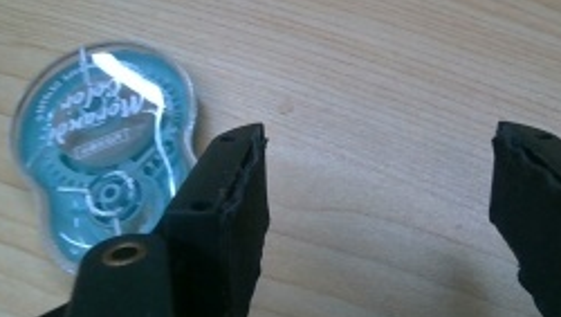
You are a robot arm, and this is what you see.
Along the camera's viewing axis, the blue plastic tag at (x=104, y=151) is 13.6 cm out.
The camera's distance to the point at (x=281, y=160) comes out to 14.3 cm.
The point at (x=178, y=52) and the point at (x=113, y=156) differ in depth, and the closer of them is the point at (x=113, y=156).
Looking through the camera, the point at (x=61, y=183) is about 13.6 cm away.
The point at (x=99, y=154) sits 13.6 cm from the camera.
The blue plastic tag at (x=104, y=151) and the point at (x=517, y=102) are 11.9 cm apart.
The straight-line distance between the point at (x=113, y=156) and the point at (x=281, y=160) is 4.5 cm.
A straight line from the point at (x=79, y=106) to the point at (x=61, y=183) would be 2.2 cm long.
